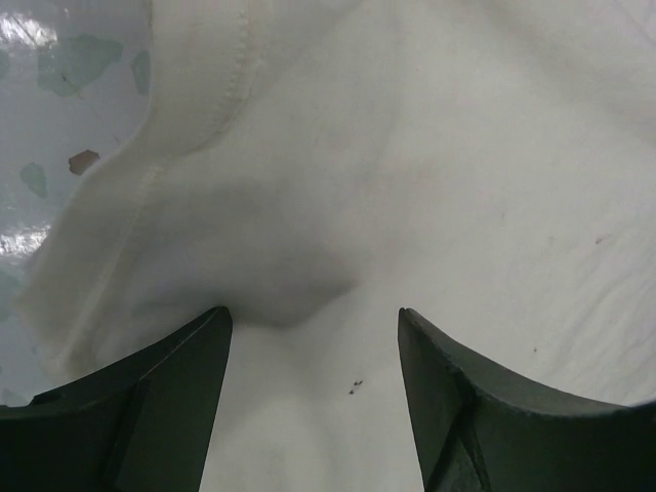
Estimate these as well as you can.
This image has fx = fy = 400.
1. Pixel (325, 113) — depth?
13.7 cm
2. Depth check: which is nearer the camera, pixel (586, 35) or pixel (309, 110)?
pixel (309, 110)
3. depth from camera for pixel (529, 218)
20.1 cm
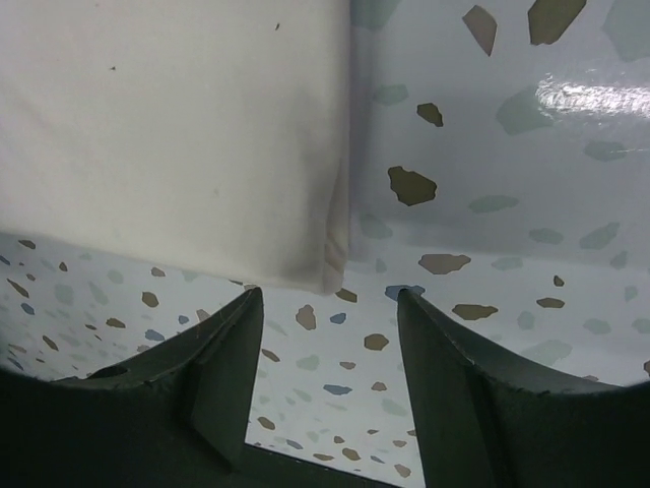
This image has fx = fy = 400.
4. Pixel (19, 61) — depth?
15.5 cm
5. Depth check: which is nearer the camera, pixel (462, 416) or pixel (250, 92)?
pixel (462, 416)
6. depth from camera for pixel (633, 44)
10.6 cm
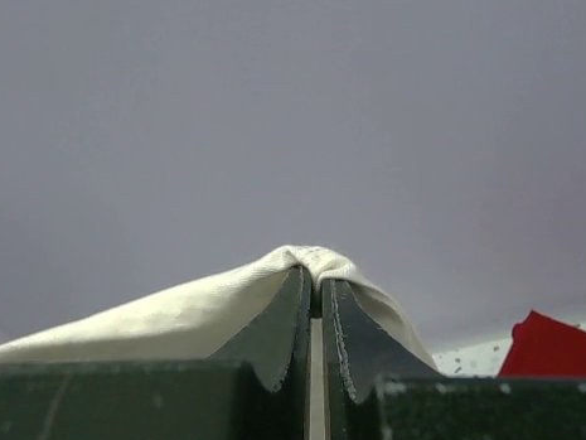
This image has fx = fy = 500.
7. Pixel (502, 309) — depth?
83.9 cm
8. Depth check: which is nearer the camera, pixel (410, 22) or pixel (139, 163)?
pixel (410, 22)
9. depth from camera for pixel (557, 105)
63.6 cm
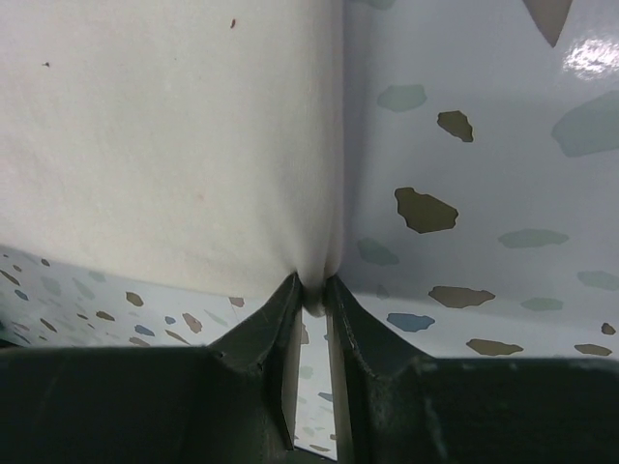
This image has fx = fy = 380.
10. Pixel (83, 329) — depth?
30.1 cm
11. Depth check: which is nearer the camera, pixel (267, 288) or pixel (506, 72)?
pixel (506, 72)
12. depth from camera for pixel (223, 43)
9.3 cm
